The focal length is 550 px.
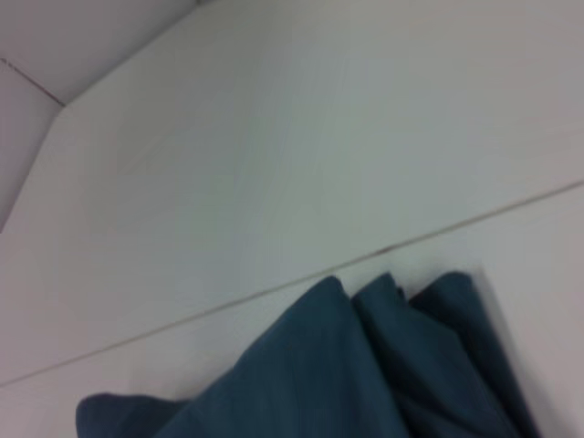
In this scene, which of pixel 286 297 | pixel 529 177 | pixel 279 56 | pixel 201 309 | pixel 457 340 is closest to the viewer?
pixel 457 340

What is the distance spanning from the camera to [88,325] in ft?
1.830

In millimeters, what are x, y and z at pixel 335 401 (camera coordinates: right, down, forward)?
(22, 103, 316)

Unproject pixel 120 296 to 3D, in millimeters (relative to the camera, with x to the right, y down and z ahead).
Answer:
(-174, 74, 549)

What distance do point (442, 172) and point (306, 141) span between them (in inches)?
6.13

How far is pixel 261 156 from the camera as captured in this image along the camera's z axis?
0.527 metres

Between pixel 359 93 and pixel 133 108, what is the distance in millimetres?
460

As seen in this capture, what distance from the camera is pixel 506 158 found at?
344 millimetres

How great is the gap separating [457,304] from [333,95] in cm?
27.0

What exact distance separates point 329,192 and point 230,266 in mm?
105

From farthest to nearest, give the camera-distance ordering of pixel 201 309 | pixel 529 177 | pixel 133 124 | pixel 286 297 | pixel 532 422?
pixel 133 124
pixel 201 309
pixel 286 297
pixel 529 177
pixel 532 422

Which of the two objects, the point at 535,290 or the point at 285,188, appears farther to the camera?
the point at 285,188

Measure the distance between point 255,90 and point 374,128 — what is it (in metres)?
0.213

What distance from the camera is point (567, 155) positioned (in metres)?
0.319

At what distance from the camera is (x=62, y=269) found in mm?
671

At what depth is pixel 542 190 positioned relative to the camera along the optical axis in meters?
0.316

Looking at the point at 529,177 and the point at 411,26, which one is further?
the point at 411,26

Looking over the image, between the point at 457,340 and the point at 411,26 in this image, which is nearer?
the point at 457,340

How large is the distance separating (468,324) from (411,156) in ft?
0.486

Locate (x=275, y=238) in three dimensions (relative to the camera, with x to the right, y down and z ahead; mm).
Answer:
(-18, 14, 444)

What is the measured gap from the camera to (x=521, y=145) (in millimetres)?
342

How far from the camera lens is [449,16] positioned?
1.518ft

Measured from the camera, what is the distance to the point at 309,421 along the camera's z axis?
31.9 cm
